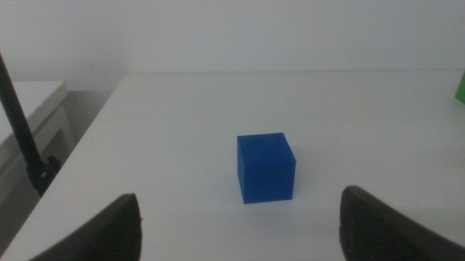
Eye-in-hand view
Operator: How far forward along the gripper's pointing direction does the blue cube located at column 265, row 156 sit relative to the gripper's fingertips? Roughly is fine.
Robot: Approximately 19 cm.
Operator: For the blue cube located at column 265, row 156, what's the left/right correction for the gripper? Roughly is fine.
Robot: Roughly 3 cm right.
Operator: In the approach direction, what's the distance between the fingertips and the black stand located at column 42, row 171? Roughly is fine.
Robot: Roughly 31 cm ahead of the tips.
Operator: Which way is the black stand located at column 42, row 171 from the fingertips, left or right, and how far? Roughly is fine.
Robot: About 27 cm left, I think.
